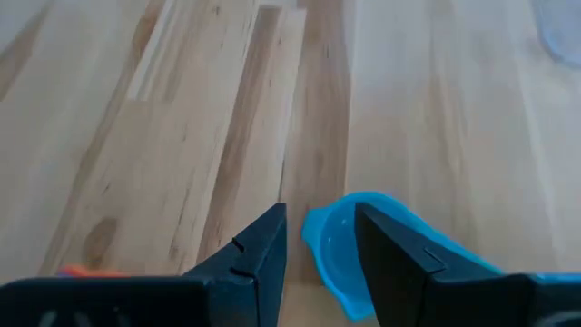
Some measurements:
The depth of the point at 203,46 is 9.9 inches.
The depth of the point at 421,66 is 9.5 inches.
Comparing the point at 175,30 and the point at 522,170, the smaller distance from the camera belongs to the point at 522,170.
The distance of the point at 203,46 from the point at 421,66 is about 7.2 inches.
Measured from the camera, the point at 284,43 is 9.9 inches away.
